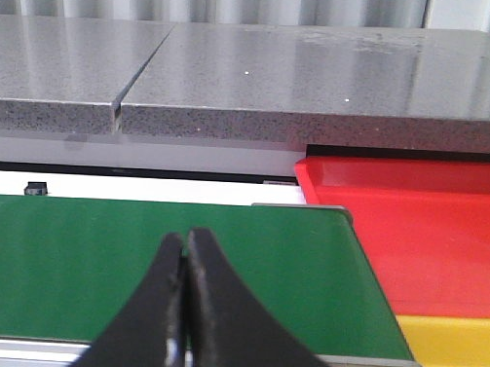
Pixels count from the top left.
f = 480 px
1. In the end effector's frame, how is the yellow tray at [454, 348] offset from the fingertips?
right: 179 millimetres, down: 176 millimetres and forward: 158 millimetres
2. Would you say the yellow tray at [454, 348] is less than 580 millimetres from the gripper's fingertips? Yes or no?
yes
